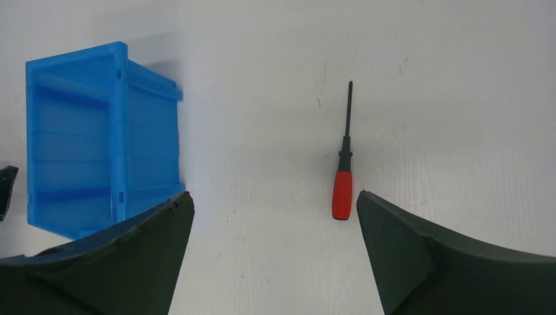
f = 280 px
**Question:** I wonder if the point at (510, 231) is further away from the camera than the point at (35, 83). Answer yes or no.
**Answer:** no

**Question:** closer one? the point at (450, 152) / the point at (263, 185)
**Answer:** point at (450, 152)

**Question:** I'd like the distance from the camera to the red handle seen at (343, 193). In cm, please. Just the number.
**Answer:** 32.5

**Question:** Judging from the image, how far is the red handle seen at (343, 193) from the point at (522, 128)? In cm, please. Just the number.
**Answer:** 19.5

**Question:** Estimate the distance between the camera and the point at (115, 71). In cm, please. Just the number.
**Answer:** 31.0

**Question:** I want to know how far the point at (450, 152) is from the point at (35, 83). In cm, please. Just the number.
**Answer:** 50.2

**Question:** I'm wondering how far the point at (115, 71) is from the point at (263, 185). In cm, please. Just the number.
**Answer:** 21.6

